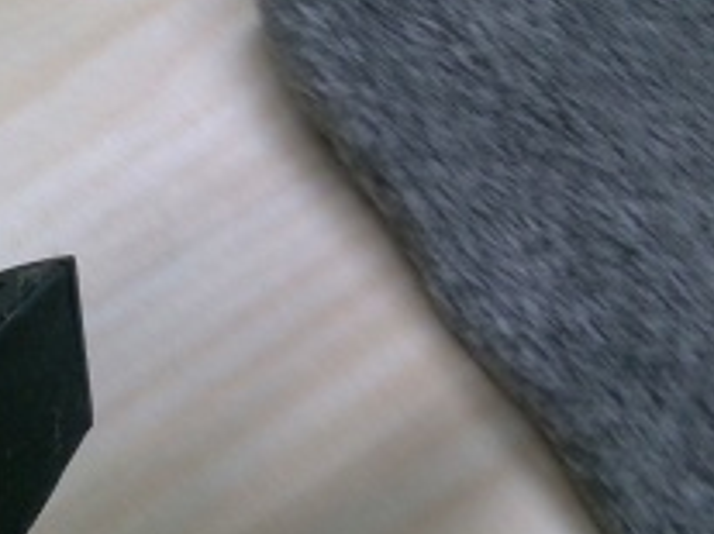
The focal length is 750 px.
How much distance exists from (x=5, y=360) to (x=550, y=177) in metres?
0.107

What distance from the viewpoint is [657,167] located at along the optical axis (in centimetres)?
15.4

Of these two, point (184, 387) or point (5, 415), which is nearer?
point (5, 415)

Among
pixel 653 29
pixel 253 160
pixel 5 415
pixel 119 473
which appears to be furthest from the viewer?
pixel 653 29

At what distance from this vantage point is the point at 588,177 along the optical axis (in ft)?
0.492

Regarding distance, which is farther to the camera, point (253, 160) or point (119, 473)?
point (253, 160)

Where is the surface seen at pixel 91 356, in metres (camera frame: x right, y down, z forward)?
(-0.045, 0.015, 0.126)

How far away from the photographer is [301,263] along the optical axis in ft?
0.457

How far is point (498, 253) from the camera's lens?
0.140 m

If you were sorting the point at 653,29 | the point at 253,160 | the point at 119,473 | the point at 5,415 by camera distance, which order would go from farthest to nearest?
the point at 653,29
the point at 253,160
the point at 119,473
the point at 5,415

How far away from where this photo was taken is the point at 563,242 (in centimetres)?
14.4

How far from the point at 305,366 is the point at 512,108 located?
67 millimetres

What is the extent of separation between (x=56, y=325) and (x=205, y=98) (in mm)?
76

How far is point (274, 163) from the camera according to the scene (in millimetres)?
146

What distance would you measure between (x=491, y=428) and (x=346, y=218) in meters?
0.048

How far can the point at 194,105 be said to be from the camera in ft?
0.485

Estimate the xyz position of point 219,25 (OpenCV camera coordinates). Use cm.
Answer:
(-2.9, -5.1, 15.6)

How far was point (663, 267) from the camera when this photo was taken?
0.482ft

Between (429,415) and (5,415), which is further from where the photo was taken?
(429,415)

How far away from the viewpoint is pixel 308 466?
0.413ft

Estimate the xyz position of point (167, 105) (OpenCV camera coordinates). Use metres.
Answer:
(-0.037, -0.032, 0.147)

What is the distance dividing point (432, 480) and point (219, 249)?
0.184ft

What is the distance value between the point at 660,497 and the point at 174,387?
8.7 cm
